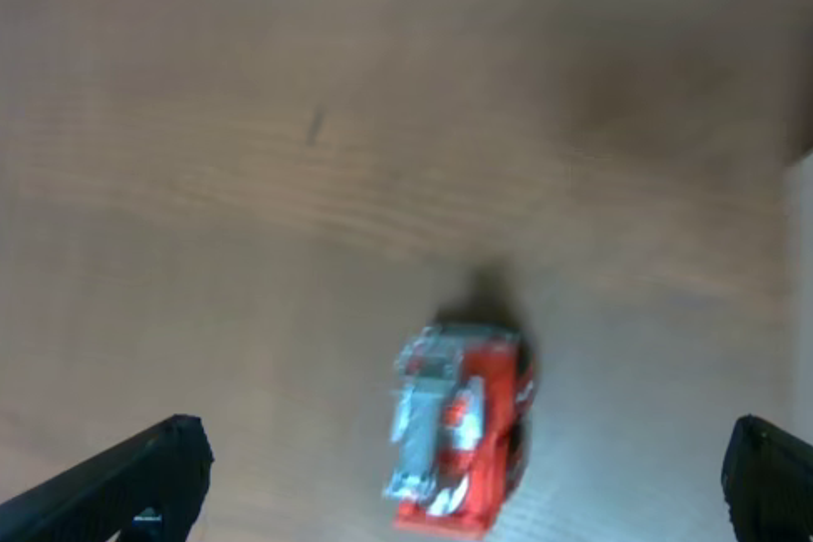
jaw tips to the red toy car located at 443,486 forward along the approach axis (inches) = 4
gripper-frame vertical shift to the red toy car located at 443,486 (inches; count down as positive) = 5
